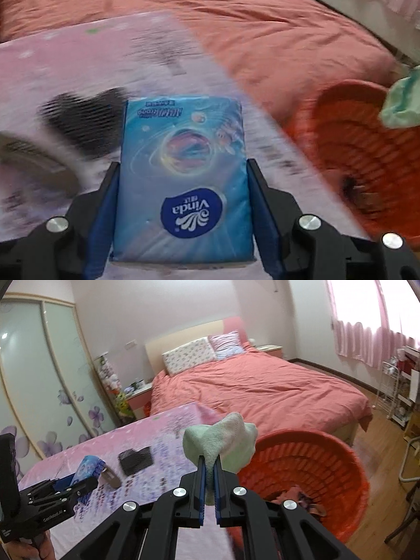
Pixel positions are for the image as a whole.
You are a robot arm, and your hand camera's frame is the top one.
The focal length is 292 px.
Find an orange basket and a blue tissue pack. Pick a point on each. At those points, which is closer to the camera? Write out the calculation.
Orange basket: pixel (399, 169), depth ≈ 38.3 cm
Blue tissue pack: pixel (183, 178), depth ≈ 10.4 cm
Depths: 10.4 < 38.3
Closer: blue tissue pack
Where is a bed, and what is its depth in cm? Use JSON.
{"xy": [186, 3], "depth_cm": 114.2}
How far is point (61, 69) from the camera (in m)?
0.35
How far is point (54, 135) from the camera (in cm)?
27.1
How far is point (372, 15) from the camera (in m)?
2.06
